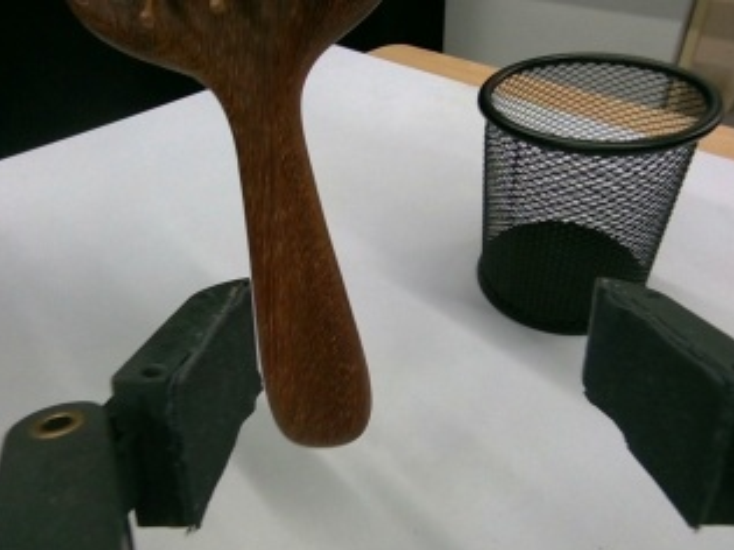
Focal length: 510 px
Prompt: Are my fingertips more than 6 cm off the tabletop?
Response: Yes.

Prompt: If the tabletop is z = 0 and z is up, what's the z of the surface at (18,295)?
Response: Around 0.0 cm.

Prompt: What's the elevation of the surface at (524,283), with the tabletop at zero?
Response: Around 2.3 cm.

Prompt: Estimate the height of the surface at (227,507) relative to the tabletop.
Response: Around 0.0 cm.

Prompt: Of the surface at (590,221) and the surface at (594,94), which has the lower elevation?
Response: The surface at (590,221).

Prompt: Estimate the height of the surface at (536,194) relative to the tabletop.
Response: Around 7.1 cm.

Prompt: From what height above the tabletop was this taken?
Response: Around 18.2 cm.

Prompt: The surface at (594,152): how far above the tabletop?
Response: Around 9.4 cm.

